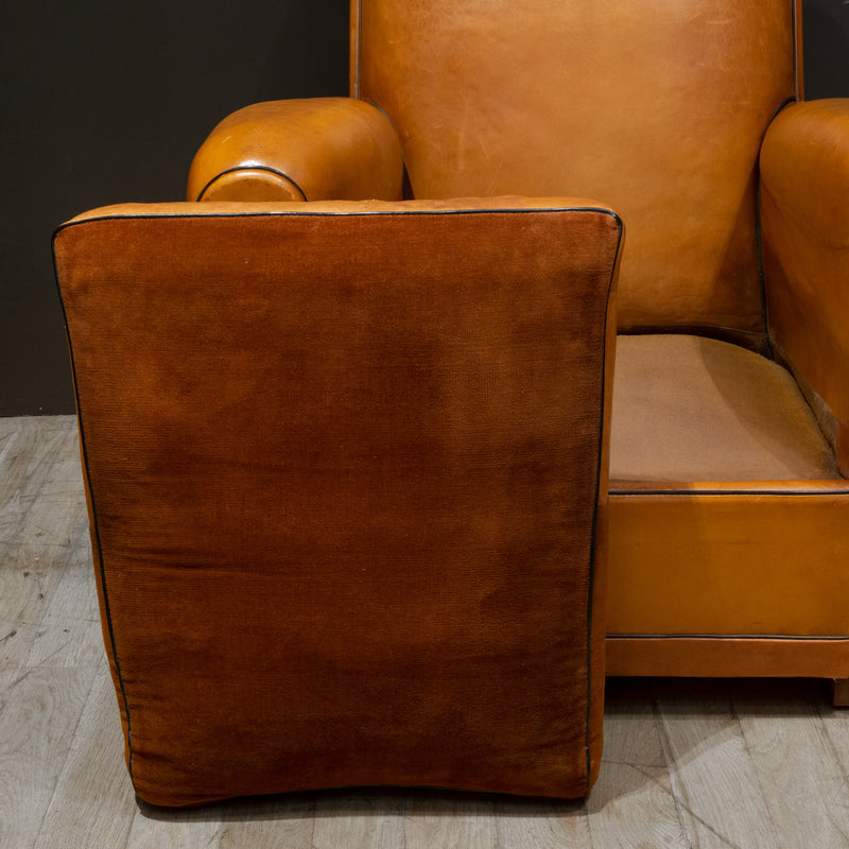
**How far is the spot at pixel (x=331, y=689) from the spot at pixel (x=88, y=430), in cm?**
37.6 cm.

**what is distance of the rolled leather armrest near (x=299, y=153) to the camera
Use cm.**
178.4 cm.

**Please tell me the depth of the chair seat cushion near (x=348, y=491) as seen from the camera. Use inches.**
63.6 in.

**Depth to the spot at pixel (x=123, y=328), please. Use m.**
1.568 m.

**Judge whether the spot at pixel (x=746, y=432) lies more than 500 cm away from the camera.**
Nope.

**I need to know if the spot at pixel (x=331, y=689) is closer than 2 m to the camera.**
Yep.

